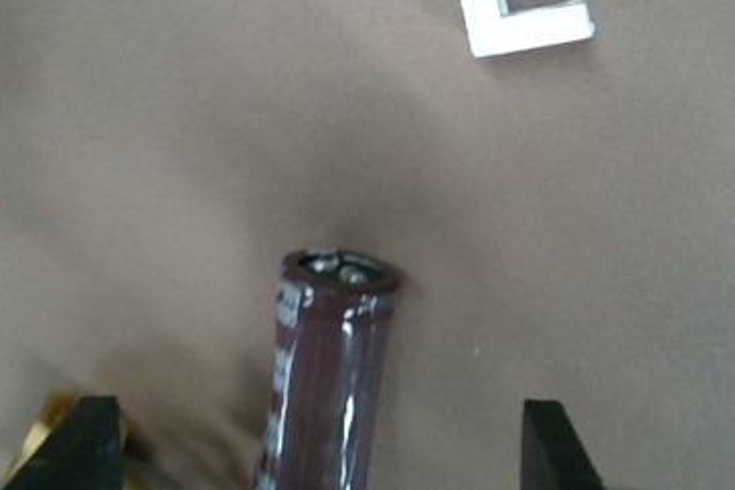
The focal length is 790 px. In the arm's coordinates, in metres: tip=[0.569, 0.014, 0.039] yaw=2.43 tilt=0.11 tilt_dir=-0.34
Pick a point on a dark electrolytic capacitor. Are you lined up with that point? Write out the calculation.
Dark electrolytic capacitor: pixel (337, 292)
Spot straight below the gripper: (333, 409)
Error right in the picture ≈ 0.002 m
Error up in the picture ≈ 0.028 m
Picture right, in the arm's axes = (cos(yaw), sin(yaw)) = (cos(2.43), sin(2.43)) = (-0.757, 0.653)
Picture up, in the arm's axes = (-sin(yaw), cos(yaw)) = (-0.653, -0.757)
Move = error right × picture right + error up × picture up = 0.002 × (-0.757, 0.653) + 0.028 × (-0.653, -0.757) = (-0.020, -0.020) m
New position = tip + move = (0.569, 0.014) + (-0.020, -0.020) = (0.549, -0.006) m
Distance to move = √((-0.020)² + (-0.020)²) = 0.028 m
Lined up (within 0.02 m)? 0.028 ≥ 0.02, so no
